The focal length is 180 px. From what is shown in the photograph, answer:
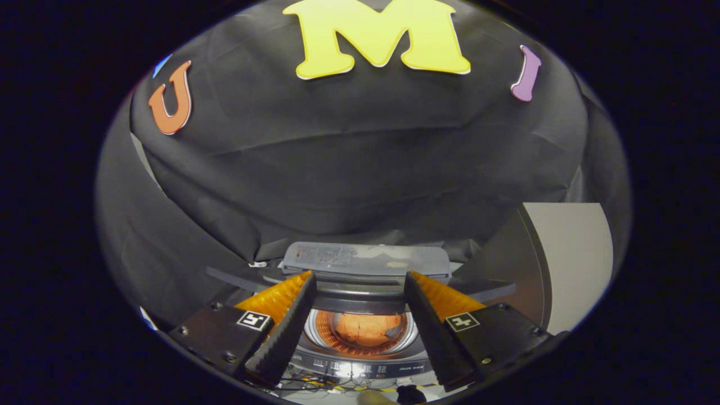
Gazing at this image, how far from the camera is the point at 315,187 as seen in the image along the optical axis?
1.853ft

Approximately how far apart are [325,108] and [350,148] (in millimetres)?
136

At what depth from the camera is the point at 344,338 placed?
0.536 metres

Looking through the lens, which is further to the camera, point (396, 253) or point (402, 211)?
point (402, 211)

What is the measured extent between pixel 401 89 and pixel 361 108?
104 millimetres

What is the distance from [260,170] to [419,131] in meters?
0.476

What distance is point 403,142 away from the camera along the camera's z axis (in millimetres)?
430

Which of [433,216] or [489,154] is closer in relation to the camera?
[489,154]

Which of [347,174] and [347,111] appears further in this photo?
[347,174]

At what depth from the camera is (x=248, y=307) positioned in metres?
0.074

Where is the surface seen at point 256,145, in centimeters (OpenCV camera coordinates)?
(-30.3, -18.7, 41.3)

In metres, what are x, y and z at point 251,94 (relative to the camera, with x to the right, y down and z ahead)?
(-0.273, -0.303, 0.283)

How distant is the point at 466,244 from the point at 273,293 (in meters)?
1.060

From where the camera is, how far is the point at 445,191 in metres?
0.602

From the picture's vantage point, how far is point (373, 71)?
0.886 ft

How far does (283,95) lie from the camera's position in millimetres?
304

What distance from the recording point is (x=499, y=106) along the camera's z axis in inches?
12.27
